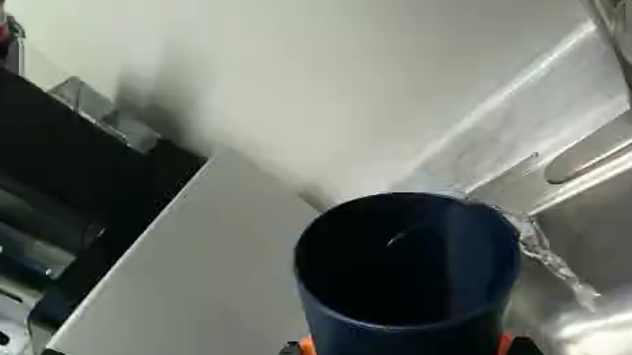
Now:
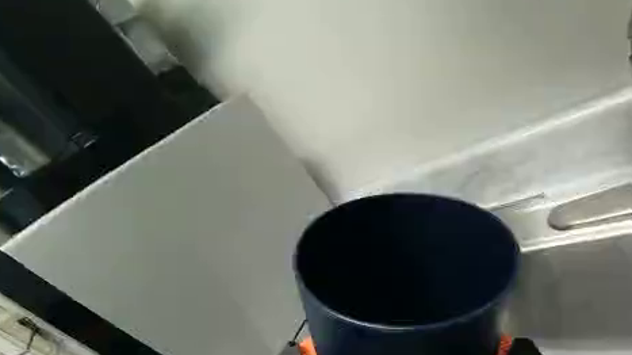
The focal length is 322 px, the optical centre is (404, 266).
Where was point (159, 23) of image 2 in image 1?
[136, 107]
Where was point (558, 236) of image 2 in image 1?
[561, 190]
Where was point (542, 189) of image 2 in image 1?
[532, 148]
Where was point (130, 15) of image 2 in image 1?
[110, 109]
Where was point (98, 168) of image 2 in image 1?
[115, 253]
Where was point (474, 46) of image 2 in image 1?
[422, 30]
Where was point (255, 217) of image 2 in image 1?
[265, 257]
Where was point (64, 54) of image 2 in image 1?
[59, 161]
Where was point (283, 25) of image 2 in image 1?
[242, 72]
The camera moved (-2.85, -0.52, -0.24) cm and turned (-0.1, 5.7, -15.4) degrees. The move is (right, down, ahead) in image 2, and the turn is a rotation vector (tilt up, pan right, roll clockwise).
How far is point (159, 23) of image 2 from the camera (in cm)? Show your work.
In image 1: (136, 107)
Lens distortion: too large to triangulate
Depth by eye ≈ 50.1 cm
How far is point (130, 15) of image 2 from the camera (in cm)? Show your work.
In image 1: (110, 109)
Lens distortion: too large to triangulate
Depth by eye ≈ 40.3 cm
